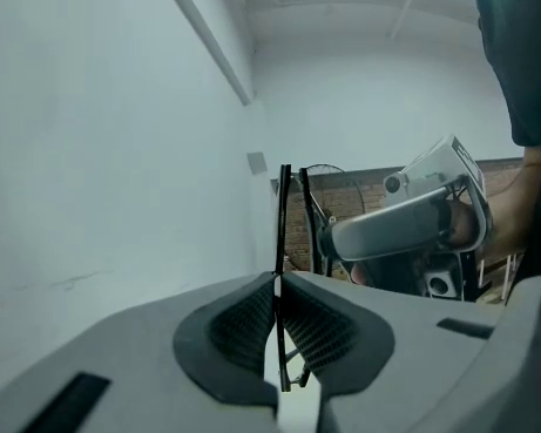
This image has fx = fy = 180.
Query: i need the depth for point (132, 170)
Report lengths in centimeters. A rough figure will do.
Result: 41 centimeters
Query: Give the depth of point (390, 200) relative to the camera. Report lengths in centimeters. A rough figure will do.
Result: 18 centimeters
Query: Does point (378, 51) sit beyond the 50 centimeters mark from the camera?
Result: yes
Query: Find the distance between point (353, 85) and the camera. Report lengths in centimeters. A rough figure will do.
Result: 135 centimeters
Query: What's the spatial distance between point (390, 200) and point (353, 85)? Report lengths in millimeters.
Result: 1850 millimeters
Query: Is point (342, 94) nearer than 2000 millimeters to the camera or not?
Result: yes
